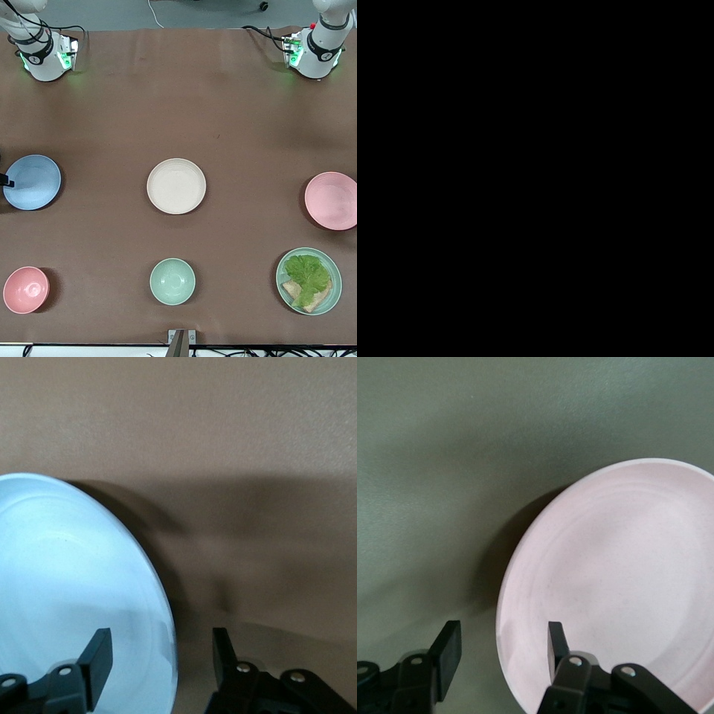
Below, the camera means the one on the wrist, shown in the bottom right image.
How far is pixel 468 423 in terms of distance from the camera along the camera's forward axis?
0.564 ft

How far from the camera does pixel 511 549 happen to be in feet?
0.632

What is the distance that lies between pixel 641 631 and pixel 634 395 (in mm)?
173

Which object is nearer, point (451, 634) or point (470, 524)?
point (451, 634)

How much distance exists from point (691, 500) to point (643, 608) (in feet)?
0.287

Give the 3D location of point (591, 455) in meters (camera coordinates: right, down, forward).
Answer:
(0.038, -0.054, 0.198)

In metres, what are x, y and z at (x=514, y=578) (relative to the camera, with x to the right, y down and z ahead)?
(-0.013, 0.026, 0.175)

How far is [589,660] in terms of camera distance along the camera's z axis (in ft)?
0.389

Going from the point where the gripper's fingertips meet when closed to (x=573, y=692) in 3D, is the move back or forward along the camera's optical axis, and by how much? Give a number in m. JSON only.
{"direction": "back", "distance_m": 0.073}

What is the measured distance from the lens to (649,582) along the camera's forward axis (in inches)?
8.73

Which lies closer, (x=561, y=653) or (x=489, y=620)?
(x=561, y=653)

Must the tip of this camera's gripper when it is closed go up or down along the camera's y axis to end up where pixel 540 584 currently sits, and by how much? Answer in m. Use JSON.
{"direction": "up", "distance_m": 0.031}

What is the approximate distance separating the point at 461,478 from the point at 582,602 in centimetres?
12.0

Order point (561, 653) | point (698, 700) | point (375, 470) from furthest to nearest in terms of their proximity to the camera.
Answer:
point (698, 700)
point (375, 470)
point (561, 653)

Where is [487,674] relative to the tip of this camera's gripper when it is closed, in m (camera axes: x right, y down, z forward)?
(-0.016, 0.034, 0.038)

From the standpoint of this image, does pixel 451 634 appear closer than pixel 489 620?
Yes

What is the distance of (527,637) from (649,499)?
12.8cm

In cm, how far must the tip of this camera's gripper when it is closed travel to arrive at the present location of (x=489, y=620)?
3.6

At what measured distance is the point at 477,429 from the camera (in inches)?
6.85

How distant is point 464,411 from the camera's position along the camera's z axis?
17.0 cm

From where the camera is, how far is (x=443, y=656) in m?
0.126

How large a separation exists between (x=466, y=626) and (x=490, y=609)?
0.064 feet

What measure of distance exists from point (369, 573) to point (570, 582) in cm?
12.9

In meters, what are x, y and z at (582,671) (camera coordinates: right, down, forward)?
(0.018, 0.052, 0.109)

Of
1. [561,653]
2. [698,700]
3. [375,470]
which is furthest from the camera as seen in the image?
[698,700]

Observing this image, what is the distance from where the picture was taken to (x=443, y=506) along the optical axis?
6.88 inches

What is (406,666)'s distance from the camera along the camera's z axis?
0.110m
